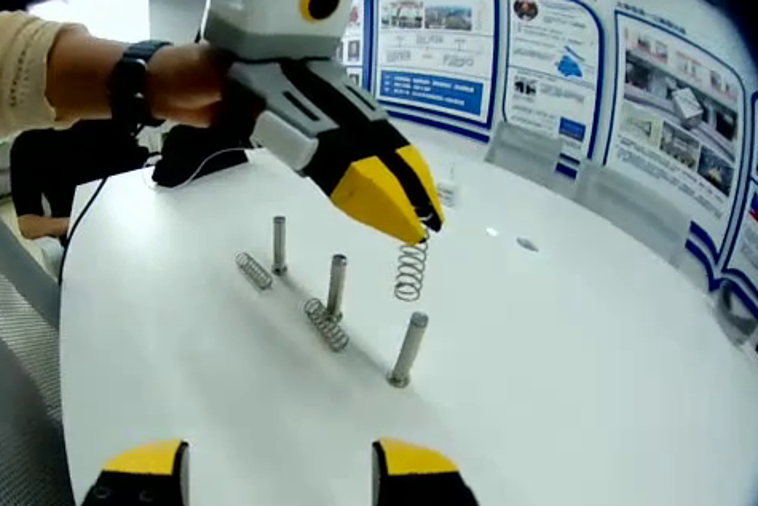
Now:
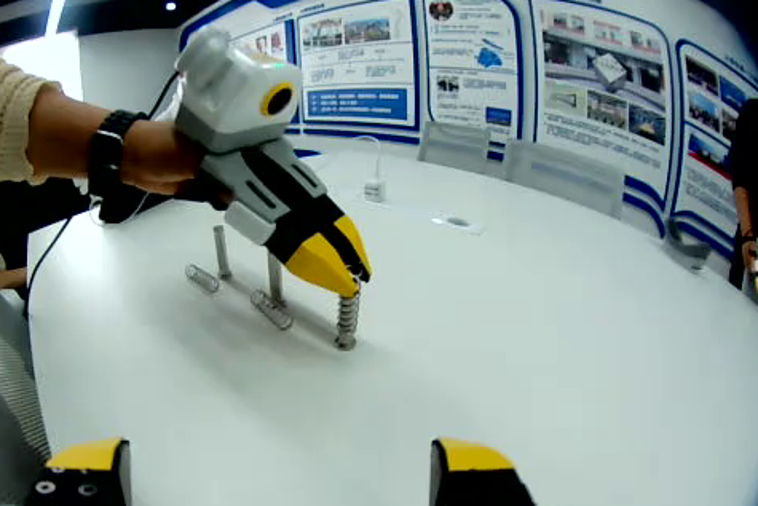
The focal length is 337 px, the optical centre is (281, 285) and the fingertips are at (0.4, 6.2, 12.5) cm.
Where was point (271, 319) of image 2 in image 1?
[324, 334]
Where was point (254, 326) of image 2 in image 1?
[305, 338]
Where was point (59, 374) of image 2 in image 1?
[86, 360]
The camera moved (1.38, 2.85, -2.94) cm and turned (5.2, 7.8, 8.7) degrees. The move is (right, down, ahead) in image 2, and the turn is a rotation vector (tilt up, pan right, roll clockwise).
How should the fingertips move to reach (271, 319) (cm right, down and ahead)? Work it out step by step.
In image 1: (324, 334)
Lens distortion: small
Without the rotation = (324, 334) rotated by (-5.2, -7.8, -8.7) degrees = (288, 361)
Disparity in y = 361 - 319 = 42 px
Pixels from centre = 361 - 285 = 76 px
Depth = (focal length * move down - pixels from centre * move ahead) / disparity = (337 * 2.85 - 76 * (-2.94)) / 42 = (960.45 - (-223.44)) / 42 = 1183.89 / 42 = 28.2 cm
Right of the camera = (x - centre x) * depth / focal length = (271 - 281) * 28.2 / 337 = -0.8 cm
Down from the camera = (y - centre y) * depth / focal length = (319 - 285) * 28.2 / 337 = 2.8 cm
From the fingertips = (right, down, depth) - fingertips = (-0.8, 2.8, 28.2) - (0.4, 6.2, 12.5) = (-1.2, -3.4, 15.7) cm
Would closing now pinch that exact spot? no
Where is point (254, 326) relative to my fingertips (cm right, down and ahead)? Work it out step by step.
In image 1: (305, 338)
Lens distortion: small
Without the rotation = (305, 338) rotated by (-5.2, -7.8, -8.7) degrees = (269, 369)
Disparity in y = 369 - 326 = 43 px
Pixels from centre = 369 - 285 = 84 px
Depth = (focal length * move down - pixels from centre * move ahead) / disparity = (337 * 2.85 - 84 * (-2.94)) / 43 = (960.45 - (-246.96)) / 43 = 1207.41 / 43 = 28.1 cm
Right of the camera = (x - centre x) * depth / focal length = (254 - 281) * 28.1 / 337 = -2.3 cm
Down from the camera = (y - centre y) * depth / focal length = (326 - 285) * 28.1 / 337 = 3.4 cm
From the fingertips = (right, down, depth) - fingertips = (-2.3, 3.4, 28.1) - (0.4, 6.2, 12.5) = (-2.7, -2.8, 15.6) cm
Would closing now pinch that exact spot? no
